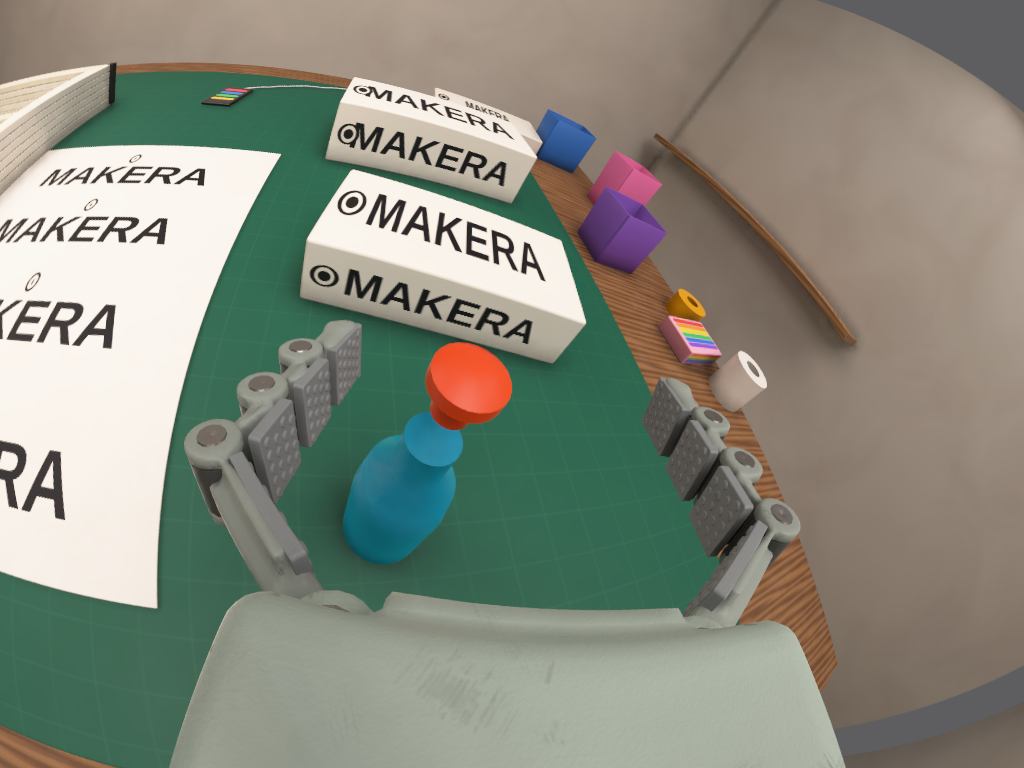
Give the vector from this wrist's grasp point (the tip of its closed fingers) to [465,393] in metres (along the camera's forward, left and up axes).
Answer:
(0.001, 0.017, -0.007)

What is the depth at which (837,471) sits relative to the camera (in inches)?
40.39

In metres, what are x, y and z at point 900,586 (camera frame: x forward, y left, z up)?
(0.716, -1.281, -0.668)

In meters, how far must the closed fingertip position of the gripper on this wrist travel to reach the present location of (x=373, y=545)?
0.188

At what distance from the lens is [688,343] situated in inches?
29.01

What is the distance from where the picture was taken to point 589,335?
25.39 inches

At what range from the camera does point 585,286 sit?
0.744 m

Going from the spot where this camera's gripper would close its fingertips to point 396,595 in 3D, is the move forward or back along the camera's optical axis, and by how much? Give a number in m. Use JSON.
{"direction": "back", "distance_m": 0.104}

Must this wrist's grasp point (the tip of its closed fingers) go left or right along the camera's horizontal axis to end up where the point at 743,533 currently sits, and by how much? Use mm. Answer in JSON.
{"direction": "right", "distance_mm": 65}

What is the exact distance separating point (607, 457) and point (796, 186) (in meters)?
1.523

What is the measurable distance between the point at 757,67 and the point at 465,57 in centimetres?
140.2

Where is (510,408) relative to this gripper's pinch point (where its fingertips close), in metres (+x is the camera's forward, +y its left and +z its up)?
(0.322, 0.001, -0.033)

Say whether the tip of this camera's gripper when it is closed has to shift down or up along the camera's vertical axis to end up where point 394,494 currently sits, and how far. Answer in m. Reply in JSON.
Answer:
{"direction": "down", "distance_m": 0.066}

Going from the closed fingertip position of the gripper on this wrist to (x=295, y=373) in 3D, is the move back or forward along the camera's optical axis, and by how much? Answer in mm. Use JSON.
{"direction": "back", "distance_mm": 50}

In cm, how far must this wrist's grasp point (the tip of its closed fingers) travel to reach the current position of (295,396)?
7.9

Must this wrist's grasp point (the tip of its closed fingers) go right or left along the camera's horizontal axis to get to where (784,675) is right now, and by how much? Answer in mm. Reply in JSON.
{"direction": "right", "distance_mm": 38}

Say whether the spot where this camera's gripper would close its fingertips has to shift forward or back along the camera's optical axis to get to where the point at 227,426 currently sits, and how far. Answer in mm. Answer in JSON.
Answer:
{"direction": "back", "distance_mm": 75}

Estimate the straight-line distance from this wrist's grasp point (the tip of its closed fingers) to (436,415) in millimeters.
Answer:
43

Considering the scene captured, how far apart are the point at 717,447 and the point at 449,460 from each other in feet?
0.425

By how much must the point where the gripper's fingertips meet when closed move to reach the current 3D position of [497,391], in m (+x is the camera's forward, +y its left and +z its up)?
(0.008, 0.005, -0.006)
